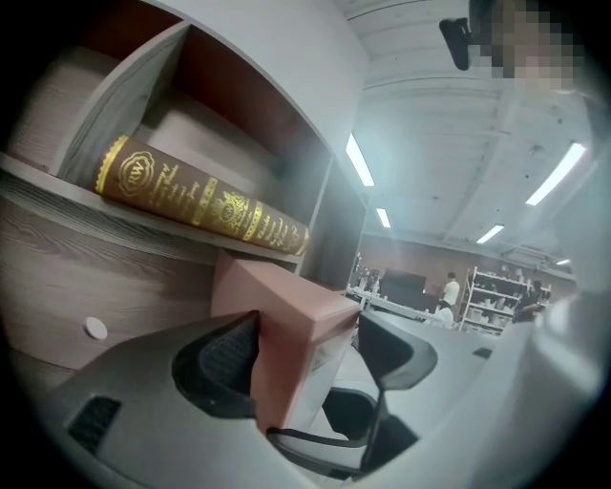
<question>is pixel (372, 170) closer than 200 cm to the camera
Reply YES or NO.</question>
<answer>NO</answer>
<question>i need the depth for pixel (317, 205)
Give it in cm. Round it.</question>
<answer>24 cm</answer>
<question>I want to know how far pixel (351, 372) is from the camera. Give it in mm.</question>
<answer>428 mm</answer>
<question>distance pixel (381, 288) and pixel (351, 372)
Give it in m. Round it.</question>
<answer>1.79 m</answer>
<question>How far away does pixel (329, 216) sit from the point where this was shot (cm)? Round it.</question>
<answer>51 cm</answer>
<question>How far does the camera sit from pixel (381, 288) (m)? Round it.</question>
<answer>1.95 m</answer>
